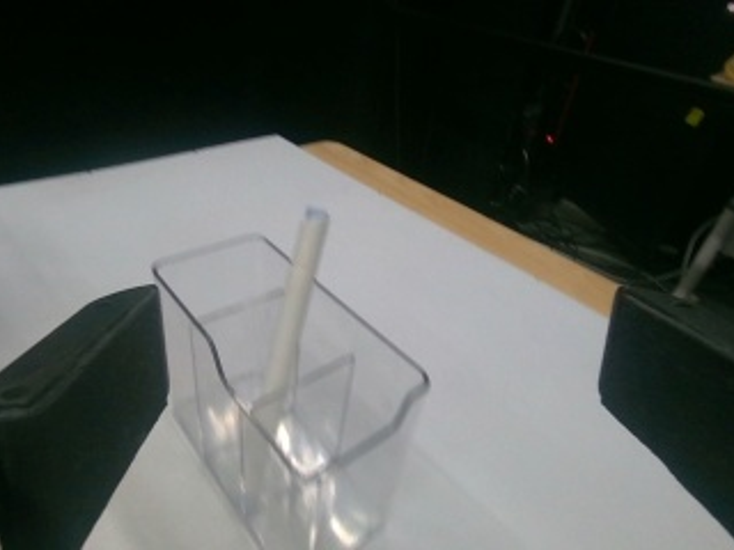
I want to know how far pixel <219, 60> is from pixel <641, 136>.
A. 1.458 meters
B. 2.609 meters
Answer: A
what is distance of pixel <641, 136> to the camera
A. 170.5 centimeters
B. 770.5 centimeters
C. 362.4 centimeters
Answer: A
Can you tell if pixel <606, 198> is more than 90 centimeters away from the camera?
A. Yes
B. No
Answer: A
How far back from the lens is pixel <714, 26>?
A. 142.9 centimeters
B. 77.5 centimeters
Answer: A
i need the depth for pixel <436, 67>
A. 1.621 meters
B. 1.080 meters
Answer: A
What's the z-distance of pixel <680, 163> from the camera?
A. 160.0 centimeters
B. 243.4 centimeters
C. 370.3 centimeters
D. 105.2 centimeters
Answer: A
